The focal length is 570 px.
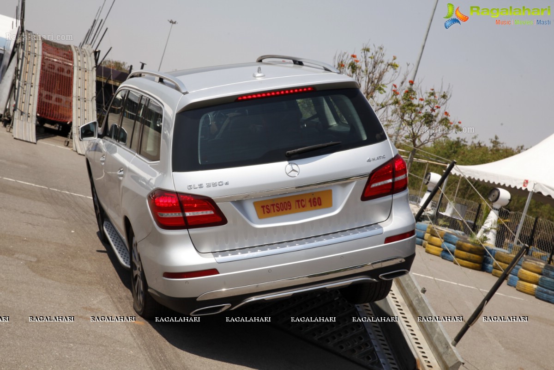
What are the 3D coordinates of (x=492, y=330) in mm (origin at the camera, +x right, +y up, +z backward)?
(3003, -2020, -7984)

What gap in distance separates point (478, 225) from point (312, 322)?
14.1m

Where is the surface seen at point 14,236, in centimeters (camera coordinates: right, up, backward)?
(-304, -60, -664)

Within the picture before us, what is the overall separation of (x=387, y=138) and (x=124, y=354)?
249 centimetres

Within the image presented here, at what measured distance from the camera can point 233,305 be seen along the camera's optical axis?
3.99m

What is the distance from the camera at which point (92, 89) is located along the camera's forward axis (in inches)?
921

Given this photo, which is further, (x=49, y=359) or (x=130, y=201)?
(x=130, y=201)

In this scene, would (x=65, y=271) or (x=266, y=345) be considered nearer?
(x=266, y=345)

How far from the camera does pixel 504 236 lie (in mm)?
17281

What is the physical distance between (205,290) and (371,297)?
5.23 ft

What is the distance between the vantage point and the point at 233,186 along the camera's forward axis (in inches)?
151

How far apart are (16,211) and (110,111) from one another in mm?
2608

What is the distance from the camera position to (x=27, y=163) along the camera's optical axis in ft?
41.7

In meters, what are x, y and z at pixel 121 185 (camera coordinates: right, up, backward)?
(-1.35, 0.00, -4.97)

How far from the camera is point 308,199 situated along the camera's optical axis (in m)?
4.00

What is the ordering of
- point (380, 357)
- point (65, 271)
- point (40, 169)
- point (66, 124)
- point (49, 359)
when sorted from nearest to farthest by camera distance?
point (49, 359) < point (380, 357) < point (65, 271) < point (40, 169) < point (66, 124)

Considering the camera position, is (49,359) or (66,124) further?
(66,124)

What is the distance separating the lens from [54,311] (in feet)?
15.2

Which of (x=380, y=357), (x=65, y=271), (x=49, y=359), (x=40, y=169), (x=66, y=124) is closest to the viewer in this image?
(x=49, y=359)

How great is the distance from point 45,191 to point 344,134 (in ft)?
23.4

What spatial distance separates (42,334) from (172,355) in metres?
0.95

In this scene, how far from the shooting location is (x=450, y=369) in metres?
4.12

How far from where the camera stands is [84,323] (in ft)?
14.7
